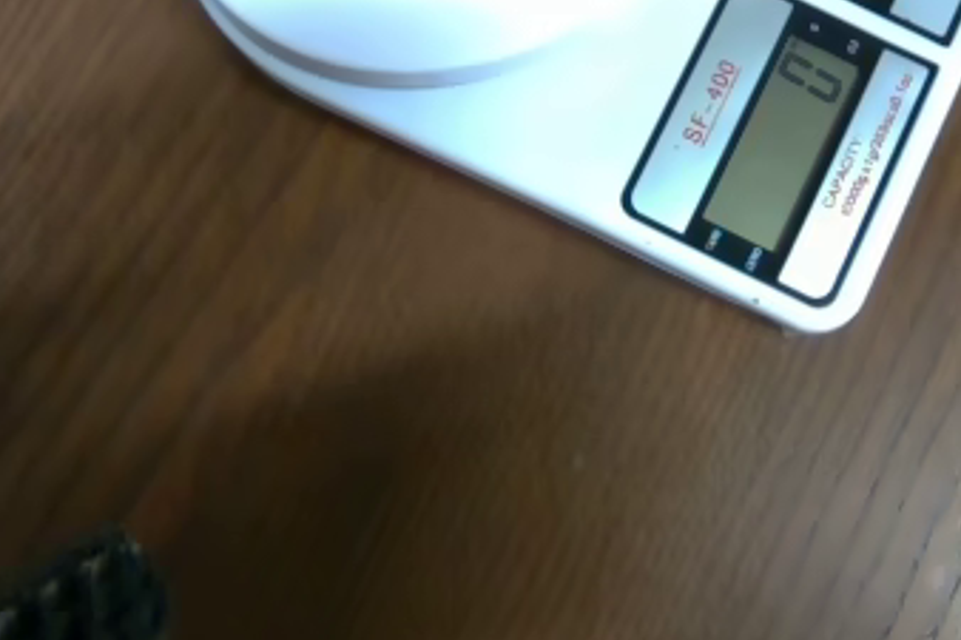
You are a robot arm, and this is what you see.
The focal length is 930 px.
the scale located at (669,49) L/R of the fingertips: Right
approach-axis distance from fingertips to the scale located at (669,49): 15.4 centimeters
